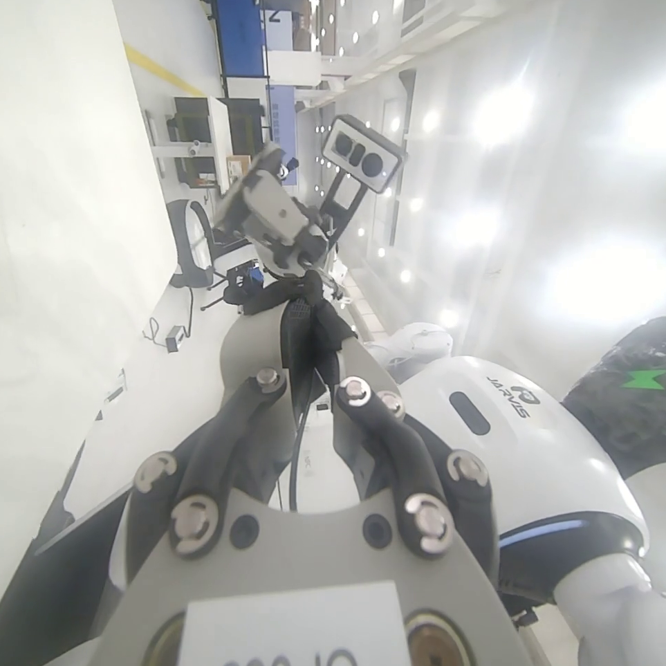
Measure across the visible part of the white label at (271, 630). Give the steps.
Actual size ≈ 3.4 cm
Opposite edges: (184, 630), (404, 630)
Apparent size = 404 − 184 = 220 px
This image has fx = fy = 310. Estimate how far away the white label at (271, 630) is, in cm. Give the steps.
Depth = focal length × actual size / apparent size = 310 × 3.4 / 220 = 4.8 cm
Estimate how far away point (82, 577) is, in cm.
43.6
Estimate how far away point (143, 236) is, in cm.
57.5
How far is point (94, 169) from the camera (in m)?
0.434
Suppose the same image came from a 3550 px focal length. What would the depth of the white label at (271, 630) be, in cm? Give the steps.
Depth = focal length × actual size / apparent size = 3550 × 3.4 / 220 = 54.9 cm
